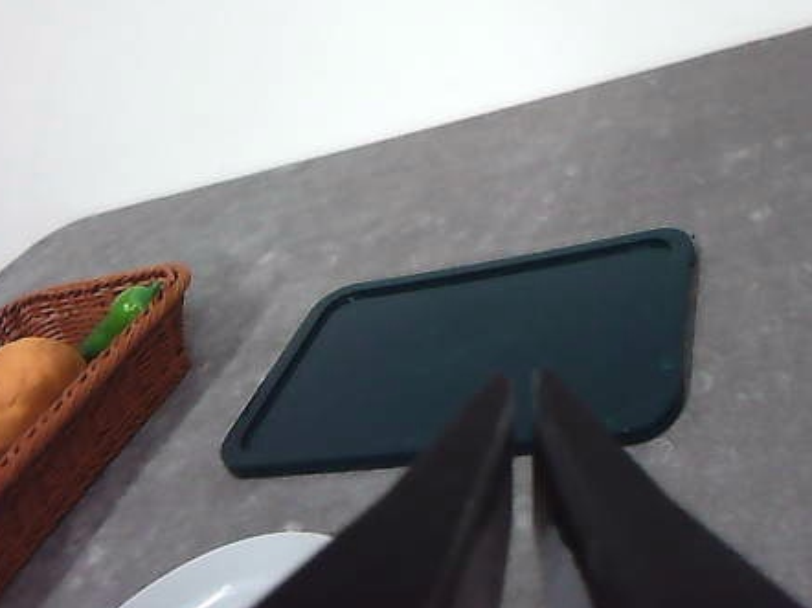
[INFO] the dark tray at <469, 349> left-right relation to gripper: Left
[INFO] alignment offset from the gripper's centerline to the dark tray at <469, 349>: Left: 3 centimetres, down: 18 centimetres
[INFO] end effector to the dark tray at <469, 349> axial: 31 centimetres
